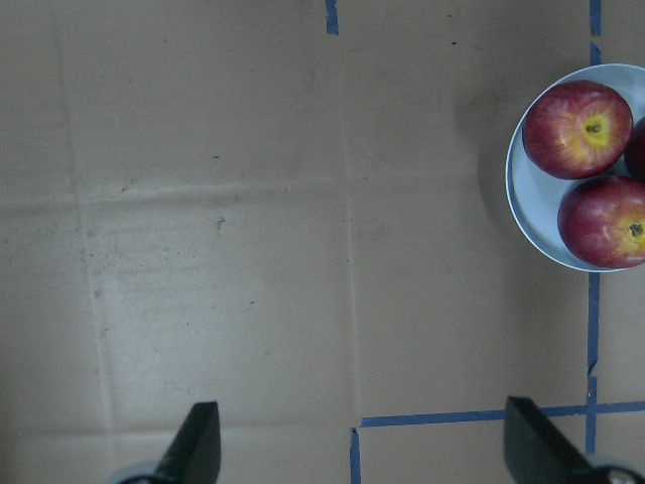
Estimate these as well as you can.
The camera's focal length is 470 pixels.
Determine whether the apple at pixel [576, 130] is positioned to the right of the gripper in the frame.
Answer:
yes
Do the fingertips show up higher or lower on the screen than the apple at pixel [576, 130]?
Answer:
lower
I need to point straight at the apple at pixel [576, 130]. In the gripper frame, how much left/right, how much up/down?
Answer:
right by 0.179 m and up by 0.123 m
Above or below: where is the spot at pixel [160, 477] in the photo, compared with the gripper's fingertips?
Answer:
below
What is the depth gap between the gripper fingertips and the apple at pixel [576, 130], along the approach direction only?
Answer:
0.212 m
